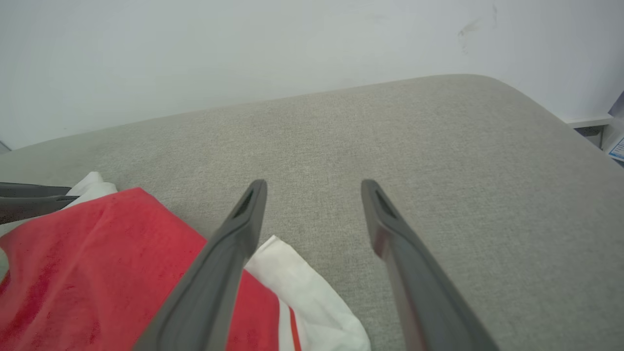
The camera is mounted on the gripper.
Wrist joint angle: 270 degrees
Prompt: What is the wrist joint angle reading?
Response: The wrist joint angle reads 270 degrees.

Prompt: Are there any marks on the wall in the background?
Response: Yes, there are faint brownish smudges on it toward the upper right.

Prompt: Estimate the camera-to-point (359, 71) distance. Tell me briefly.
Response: Looks like 22.3 inches.

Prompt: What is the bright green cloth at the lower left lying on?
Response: The cloth at the lower left is red, not green, and it's lying on a grey surface.

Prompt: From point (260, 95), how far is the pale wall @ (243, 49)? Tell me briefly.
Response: Approximately 4.4 inches.

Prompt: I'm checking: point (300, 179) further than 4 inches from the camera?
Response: Yes

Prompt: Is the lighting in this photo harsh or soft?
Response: Soft and fairly even.

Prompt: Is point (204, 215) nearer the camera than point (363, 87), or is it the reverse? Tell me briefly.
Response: Point (204, 215) is closest.

